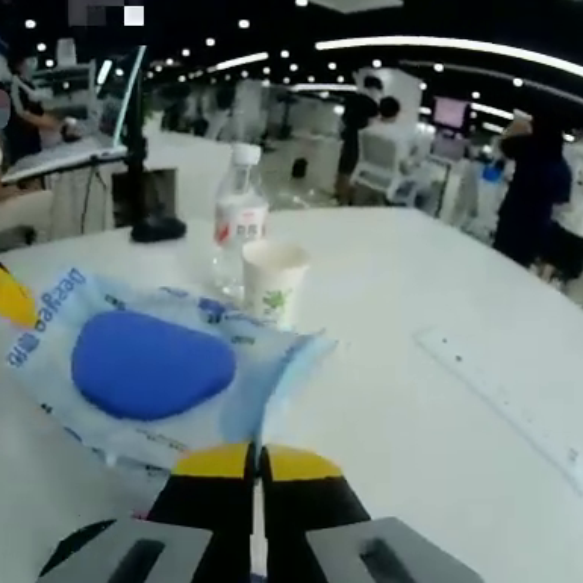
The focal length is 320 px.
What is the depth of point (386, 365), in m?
0.305
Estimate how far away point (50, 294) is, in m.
0.200
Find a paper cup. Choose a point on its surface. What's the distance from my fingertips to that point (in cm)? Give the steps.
Where the fingertips would meet: pixel (283, 435), depth ≈ 12.8 cm
Paper cup: pixel (274, 265), depth ≈ 31.2 cm
Ahead = object depth - fingertip depth = 31.2 - 12.8 = 18.4 cm
Right of the fingertips ≈ 0.6 cm
Down from the fingertips ≈ -9.3 cm
Distance = sqrt(ahead^2 + right^2 + down^2) = sqrt(18.4^2 + 0.6^2 + (-9.3)^2) = 20.6 cm
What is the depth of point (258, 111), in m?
4.498
